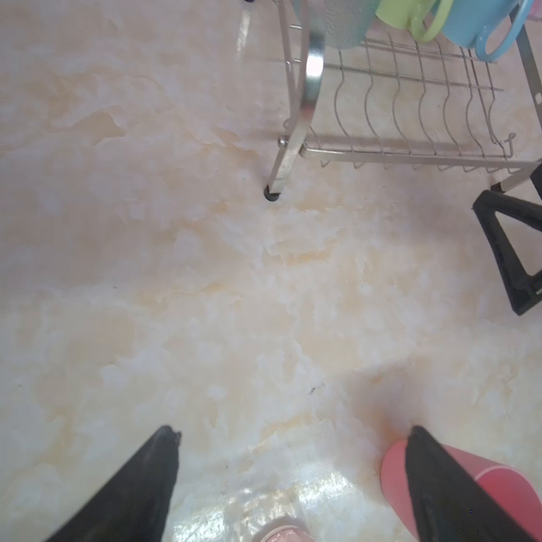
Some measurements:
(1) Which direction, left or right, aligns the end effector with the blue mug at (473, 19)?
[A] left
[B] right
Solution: B
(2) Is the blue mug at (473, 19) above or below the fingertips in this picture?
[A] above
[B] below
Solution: A
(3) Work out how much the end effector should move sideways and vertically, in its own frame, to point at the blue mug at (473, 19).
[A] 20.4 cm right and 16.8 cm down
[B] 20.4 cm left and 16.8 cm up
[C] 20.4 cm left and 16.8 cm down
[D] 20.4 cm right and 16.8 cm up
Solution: D
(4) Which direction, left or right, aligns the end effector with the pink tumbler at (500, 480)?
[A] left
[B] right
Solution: B
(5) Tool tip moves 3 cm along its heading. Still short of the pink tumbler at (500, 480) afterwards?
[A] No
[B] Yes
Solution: B
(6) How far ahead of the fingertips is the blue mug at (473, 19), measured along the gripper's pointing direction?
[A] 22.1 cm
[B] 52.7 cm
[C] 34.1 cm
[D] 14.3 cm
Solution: C
